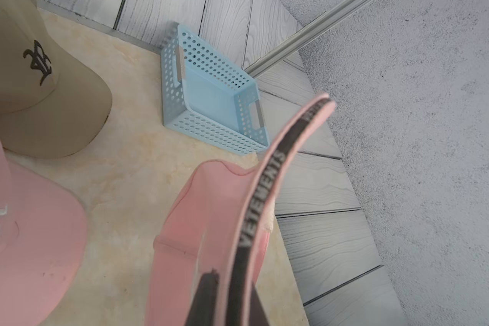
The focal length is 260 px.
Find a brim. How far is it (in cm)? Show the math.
Position in the image: (51, 129)
Edges: (14, 151), (92, 70)
Span in pixels = √((92 - 14)² + (151 - 70)²) = 112 px
Real span ≈ 15.4 cm
Depth = focal length × real span / span in pixels = 260 × 15.4 / 112 = 35.8 cm
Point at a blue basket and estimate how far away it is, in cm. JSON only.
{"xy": [210, 92], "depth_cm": 67.5}
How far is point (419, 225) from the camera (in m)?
0.57
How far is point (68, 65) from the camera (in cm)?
37.2
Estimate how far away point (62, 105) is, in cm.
33.9
